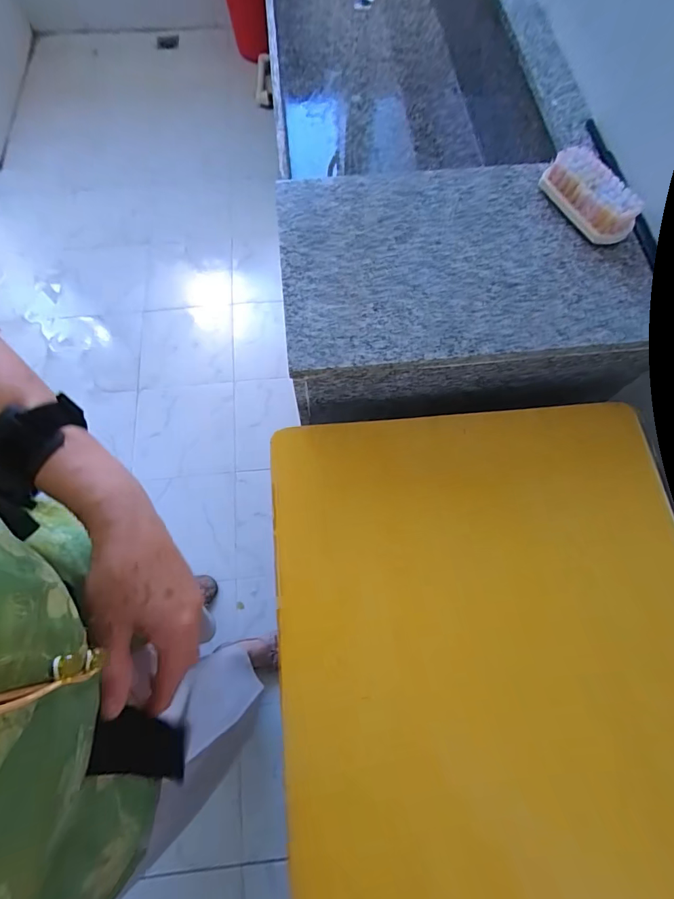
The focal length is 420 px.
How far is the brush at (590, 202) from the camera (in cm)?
44.2
